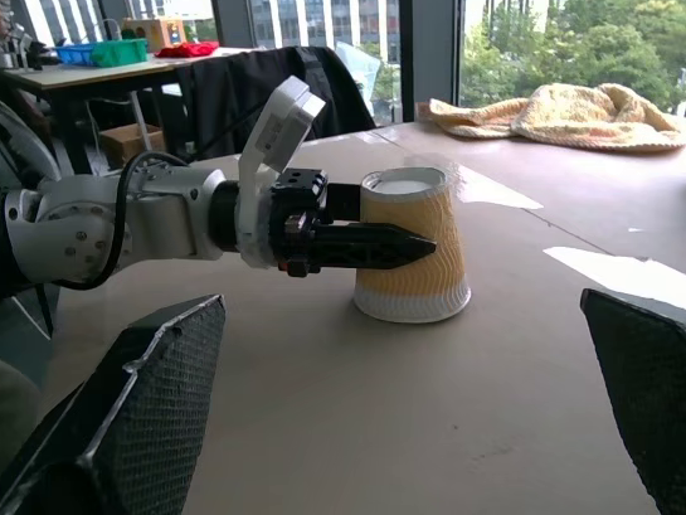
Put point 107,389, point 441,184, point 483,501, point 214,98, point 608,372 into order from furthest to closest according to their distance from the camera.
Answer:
1. point 214,98
2. point 441,184
3. point 483,501
4. point 608,372
5. point 107,389

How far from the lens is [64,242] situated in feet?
0.958

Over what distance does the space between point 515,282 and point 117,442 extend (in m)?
0.312

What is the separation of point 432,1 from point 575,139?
440 millimetres

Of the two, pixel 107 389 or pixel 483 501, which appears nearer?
pixel 107 389

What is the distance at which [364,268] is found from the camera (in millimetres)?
292

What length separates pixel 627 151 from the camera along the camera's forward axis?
55.3 cm

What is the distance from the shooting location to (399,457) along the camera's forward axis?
0.733 feet

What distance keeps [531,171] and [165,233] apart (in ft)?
1.253

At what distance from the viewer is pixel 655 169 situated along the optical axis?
498 millimetres

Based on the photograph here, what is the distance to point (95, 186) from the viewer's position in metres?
0.302

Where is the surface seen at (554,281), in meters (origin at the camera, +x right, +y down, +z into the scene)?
(0.144, 0.016, 0.334)

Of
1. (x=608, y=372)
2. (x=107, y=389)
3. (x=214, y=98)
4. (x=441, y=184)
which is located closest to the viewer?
(x=107, y=389)

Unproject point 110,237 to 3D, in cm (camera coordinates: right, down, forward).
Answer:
(-13.8, -1.2, 29.6)

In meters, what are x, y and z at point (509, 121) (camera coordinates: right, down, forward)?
(0.225, -0.184, 0.661)

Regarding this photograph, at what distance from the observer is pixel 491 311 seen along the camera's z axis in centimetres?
31.2

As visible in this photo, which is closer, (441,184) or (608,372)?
(608,372)

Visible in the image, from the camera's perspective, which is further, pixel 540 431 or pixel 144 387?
pixel 540 431

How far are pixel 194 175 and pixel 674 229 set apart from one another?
1.185 ft

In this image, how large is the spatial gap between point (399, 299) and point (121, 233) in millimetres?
169

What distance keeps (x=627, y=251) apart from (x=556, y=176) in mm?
159

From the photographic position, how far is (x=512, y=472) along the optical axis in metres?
0.210

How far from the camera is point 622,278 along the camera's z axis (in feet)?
1.079
